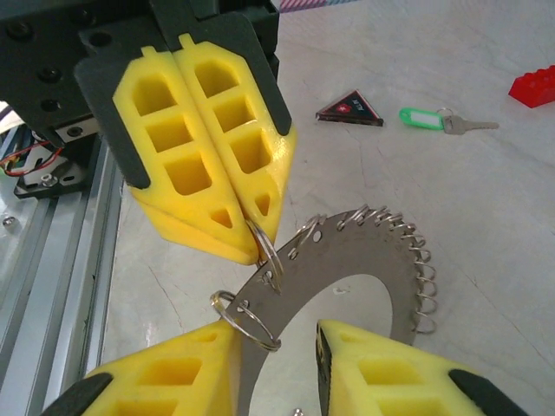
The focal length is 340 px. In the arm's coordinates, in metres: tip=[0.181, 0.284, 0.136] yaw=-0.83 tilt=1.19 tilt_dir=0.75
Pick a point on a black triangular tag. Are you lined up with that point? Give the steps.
Black triangular tag: at (350, 109)
Going straight down, the gripper lands at: (279, 346)
Error right in the image ≈ 0.076 m
Error up in the image ≈ 0.284 m
Image right, in the arm's axes = (cos(yaw), sin(yaw)) = (cos(-0.83), sin(-0.83)) = (0.675, -0.738)
Image up, in the arm's axes = (-sin(yaw), cos(yaw)) = (0.738, 0.675)
Move = error right * image right + error up * image up = 0.076 * (0.675, -0.738) + 0.284 * (0.738, 0.675) = (0.261, 0.136) m
New position = tip + move = (0.181, 0.284) + (0.261, 0.136) = (0.442, 0.420) m
Distance to move = sqrt(0.261^2 + 0.136^2) = 0.294 m
Lined up (within 0.02 m)? 0.294 >= 0.02, so no
